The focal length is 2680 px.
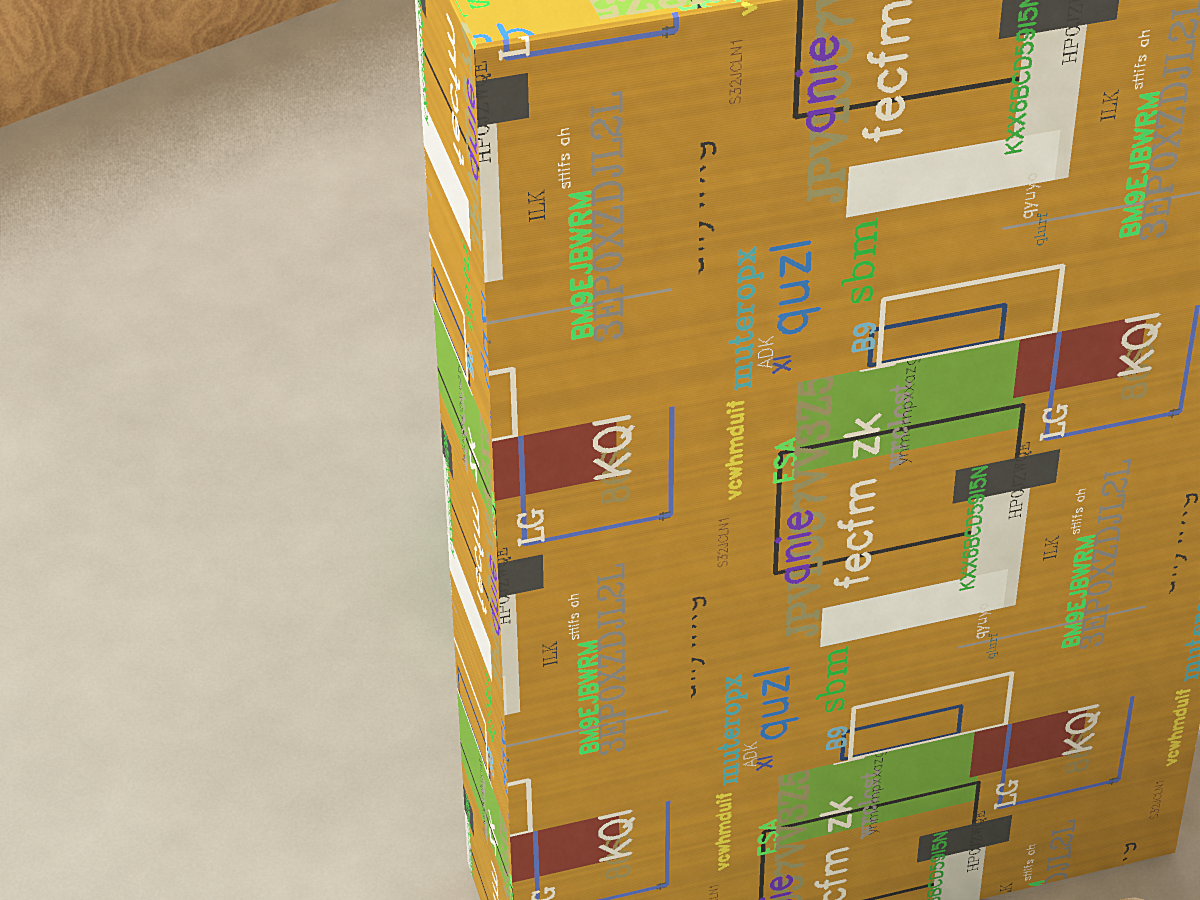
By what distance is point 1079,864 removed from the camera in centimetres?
77.3

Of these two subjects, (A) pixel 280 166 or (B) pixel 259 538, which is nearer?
(B) pixel 259 538

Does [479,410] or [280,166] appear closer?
[479,410]

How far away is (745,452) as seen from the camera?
2.081 ft

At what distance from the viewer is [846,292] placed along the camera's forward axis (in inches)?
24.11

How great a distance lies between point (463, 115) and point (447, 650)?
0.32 m

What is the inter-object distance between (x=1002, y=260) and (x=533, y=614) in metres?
0.14

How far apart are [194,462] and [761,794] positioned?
0.962 ft

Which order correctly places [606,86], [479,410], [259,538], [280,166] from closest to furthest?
[606,86] < [479,410] < [259,538] < [280,166]

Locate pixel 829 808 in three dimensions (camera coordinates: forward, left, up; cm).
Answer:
(72.5, -6.2, -9.7)

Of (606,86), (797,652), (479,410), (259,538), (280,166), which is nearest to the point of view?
(606,86)

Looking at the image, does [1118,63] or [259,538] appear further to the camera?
[259,538]

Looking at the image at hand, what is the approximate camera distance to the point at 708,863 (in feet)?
2.38

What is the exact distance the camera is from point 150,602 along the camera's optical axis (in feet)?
2.86

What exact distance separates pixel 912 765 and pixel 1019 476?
10.0 centimetres

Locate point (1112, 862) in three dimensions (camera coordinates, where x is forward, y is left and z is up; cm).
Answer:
(77.7, -14.9, -12.0)

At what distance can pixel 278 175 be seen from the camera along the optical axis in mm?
1060

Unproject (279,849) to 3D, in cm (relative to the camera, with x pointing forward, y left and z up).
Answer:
(78.8, 9.4, -11.8)

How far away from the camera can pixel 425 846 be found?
0.79 metres

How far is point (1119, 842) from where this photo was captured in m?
0.77

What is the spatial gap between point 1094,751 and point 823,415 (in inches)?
6.50

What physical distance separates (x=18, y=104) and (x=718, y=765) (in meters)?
0.52

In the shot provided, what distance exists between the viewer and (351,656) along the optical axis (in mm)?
850
